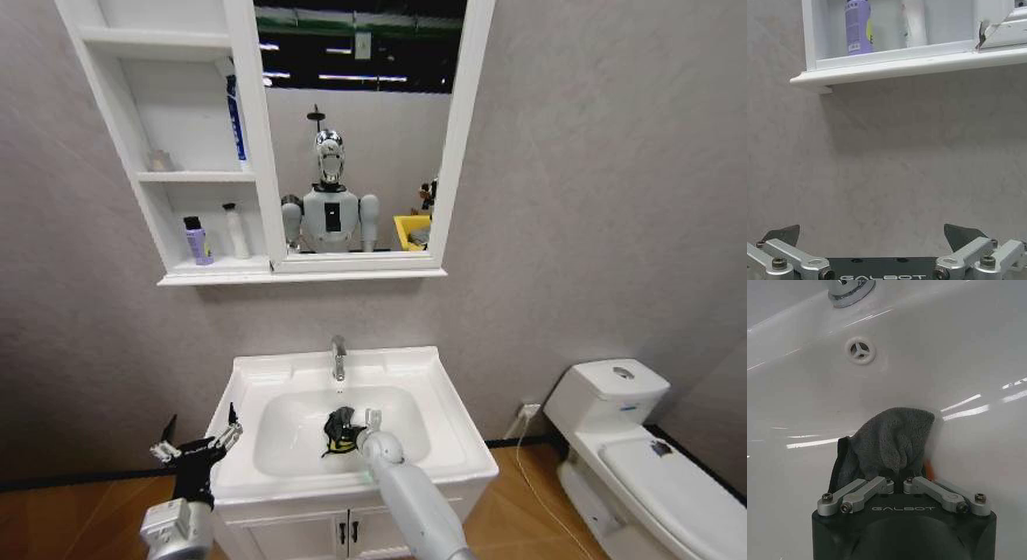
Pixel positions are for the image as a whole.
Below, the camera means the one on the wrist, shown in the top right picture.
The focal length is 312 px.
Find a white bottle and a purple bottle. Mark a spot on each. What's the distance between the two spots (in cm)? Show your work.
White bottle: at (912, 9), depth ≈ 51.6 cm
Purple bottle: at (859, 18), depth ≈ 49.8 cm
Difference in the image plane ≈ 9.3 cm
Depth difference = 51.6 − 49.8 = 1.8 cm
Distance = √(difference in the image plane² + depth difference²) = √(9.3² + 1.8²) = 9.5 cm
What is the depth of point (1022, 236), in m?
0.548
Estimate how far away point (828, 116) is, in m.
0.616
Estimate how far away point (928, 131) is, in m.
0.572
